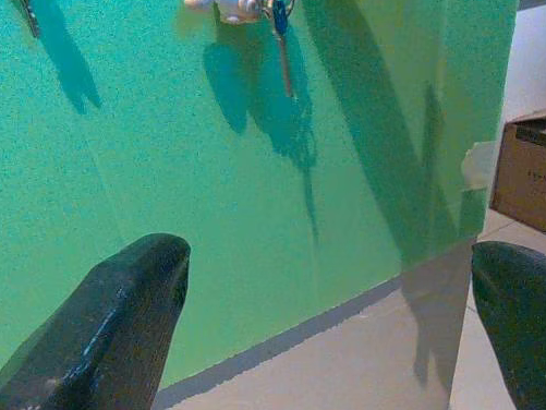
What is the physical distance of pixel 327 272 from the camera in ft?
1.136

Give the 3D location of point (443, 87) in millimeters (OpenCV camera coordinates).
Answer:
(125, -86, 324)

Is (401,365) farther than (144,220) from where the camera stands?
Yes

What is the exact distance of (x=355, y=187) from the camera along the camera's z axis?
32.3cm

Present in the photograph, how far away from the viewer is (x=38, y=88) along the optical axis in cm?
20.8

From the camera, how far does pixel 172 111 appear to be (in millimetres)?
240

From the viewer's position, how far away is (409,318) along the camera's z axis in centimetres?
44.0

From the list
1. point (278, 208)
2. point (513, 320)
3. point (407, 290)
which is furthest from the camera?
point (407, 290)

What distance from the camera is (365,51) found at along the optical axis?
0.918ft

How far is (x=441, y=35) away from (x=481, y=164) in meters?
0.133

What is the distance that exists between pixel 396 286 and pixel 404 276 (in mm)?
12

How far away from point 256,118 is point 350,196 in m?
0.101

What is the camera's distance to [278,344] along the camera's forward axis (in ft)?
1.192

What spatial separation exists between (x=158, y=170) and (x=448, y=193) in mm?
251

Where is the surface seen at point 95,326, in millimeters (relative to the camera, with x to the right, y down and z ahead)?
(-26, 18, 65)

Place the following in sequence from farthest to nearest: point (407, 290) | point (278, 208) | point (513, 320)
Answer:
point (407, 290)
point (278, 208)
point (513, 320)

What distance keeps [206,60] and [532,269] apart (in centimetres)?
19.7

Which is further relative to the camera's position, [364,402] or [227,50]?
[364,402]

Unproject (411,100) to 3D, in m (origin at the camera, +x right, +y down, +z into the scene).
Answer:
(0.099, -0.074, 0.315)

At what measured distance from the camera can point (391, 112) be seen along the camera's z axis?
0.310m

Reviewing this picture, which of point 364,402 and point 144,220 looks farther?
point 364,402

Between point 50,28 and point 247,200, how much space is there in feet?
0.452

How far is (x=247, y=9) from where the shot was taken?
8.15 inches
